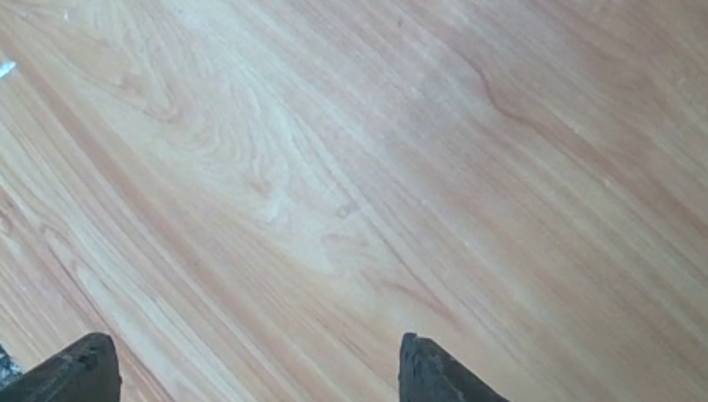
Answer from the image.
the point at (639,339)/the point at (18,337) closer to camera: point at (639,339)
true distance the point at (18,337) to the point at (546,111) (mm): 271
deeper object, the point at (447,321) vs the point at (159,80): point at (159,80)
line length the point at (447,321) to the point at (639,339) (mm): 58
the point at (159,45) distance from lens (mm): 288
